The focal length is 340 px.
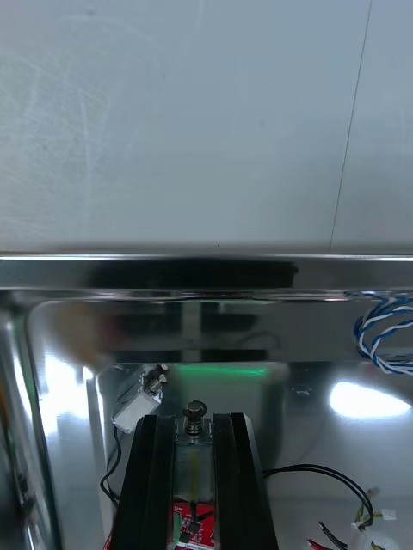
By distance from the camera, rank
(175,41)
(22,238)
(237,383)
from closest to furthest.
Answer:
(175,41) < (22,238) < (237,383)

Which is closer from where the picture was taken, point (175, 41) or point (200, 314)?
point (175, 41)

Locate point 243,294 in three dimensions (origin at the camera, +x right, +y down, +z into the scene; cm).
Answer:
(1.8, 1.1, 13.8)

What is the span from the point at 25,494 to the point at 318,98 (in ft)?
0.710

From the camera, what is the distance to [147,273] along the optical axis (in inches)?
4.04

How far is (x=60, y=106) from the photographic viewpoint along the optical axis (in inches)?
4.55

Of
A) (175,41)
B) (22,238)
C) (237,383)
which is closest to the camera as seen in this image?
(175,41)

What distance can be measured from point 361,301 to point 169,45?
121 millimetres

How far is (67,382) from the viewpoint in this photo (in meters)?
0.150

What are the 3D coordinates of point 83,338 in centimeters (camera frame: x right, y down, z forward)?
(-4.8, 3.0, 14.3)

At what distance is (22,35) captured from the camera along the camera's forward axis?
109 mm

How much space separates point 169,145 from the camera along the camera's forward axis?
0.121 meters

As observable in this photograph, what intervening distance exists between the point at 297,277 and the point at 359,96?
6.9 centimetres

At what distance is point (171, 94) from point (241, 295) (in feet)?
0.259

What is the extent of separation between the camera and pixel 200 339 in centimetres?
14.5

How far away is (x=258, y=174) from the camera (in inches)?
4.90

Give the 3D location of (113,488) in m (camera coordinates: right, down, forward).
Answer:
(-0.044, 0.114, 0.172)

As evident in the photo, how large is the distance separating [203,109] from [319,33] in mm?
45

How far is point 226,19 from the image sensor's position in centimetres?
10.8

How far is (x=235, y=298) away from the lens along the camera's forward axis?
0.139 meters

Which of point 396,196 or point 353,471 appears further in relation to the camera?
point 353,471

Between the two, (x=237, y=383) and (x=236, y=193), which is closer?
(x=236, y=193)
